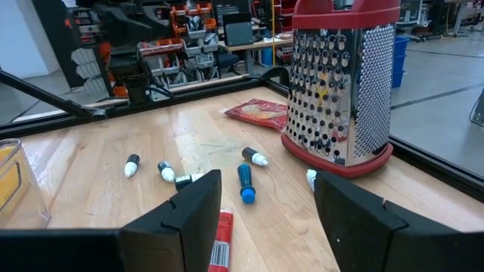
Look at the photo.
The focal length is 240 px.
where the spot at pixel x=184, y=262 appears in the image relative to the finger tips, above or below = below
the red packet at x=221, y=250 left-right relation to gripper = left
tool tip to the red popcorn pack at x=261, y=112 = 0.43 m
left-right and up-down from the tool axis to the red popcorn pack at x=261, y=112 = right: 0.03 m, down: 0.08 m
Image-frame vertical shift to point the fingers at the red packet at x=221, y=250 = down
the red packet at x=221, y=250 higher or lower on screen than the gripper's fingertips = lower
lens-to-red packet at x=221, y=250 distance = 0.24 m
